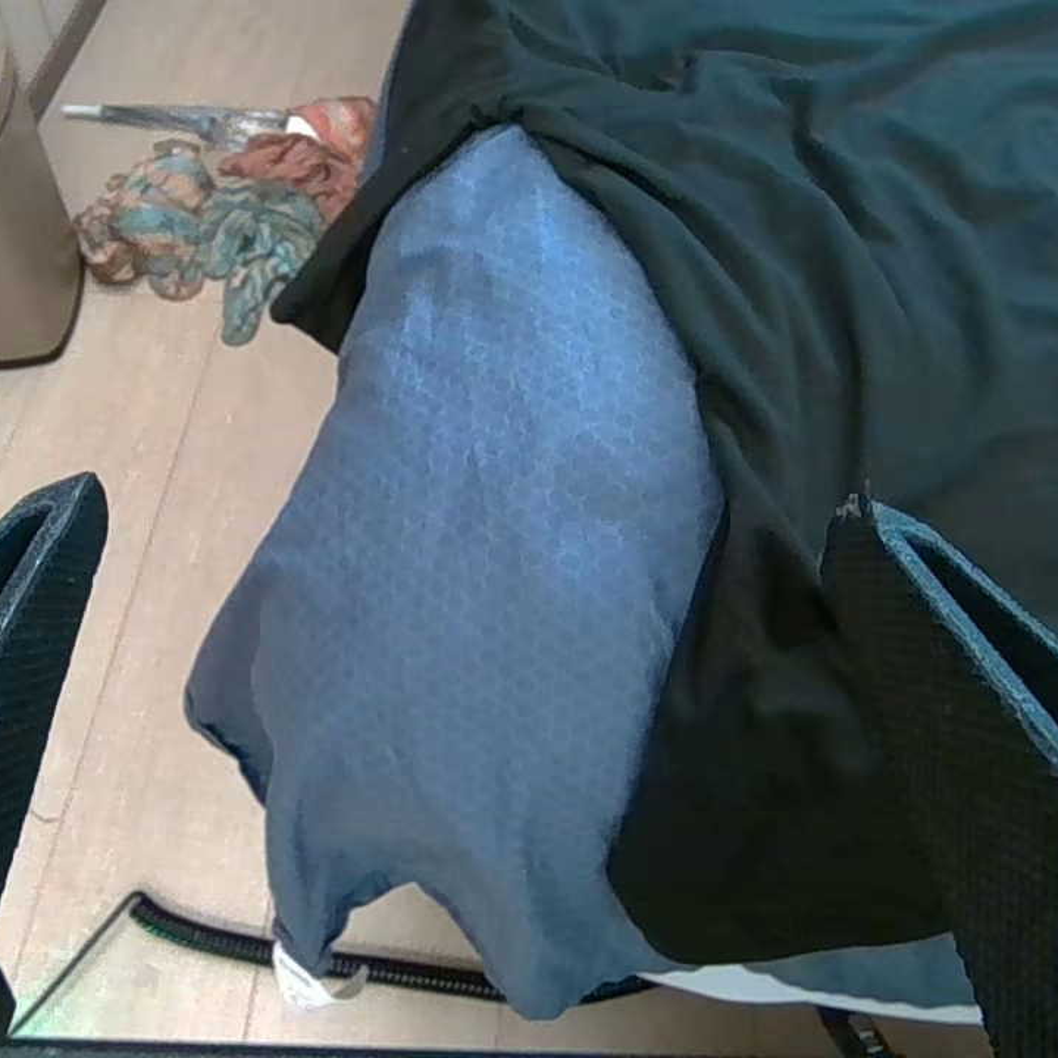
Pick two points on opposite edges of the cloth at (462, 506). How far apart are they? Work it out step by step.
True size ≈ 33.0 cm
Edges: (423, 886), (502, 132)
Apparent size = √((502 − 423)² + (886 − 132)²) = 758 px
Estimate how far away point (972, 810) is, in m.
0.086
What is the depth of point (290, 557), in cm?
36.4
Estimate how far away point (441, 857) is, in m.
0.371
